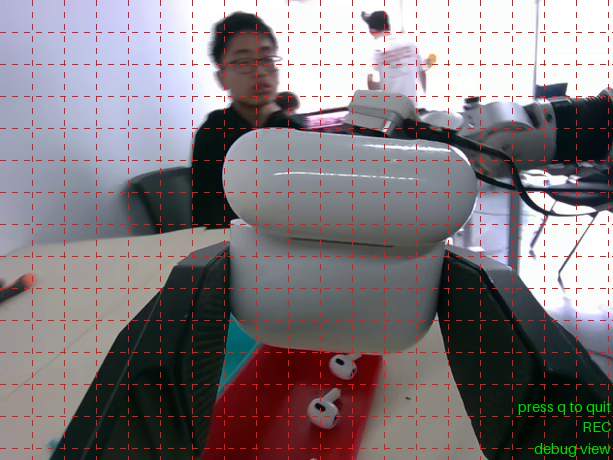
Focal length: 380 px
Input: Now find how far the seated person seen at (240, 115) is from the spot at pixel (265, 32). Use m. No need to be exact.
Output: 0.20 m
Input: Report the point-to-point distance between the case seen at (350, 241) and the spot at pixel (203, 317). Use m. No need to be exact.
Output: 0.03 m
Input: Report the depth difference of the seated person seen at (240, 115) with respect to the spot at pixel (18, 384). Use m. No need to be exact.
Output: 0.61 m
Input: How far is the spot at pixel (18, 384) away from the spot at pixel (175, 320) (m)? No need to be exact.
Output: 0.36 m
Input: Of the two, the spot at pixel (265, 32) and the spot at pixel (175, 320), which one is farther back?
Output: the spot at pixel (265, 32)
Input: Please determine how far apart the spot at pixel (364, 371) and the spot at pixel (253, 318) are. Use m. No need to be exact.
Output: 0.21 m
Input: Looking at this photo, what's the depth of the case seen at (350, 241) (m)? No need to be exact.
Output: 0.08 m
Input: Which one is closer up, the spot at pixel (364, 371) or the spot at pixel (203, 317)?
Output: the spot at pixel (203, 317)
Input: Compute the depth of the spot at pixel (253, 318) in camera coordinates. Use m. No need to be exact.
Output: 0.09 m
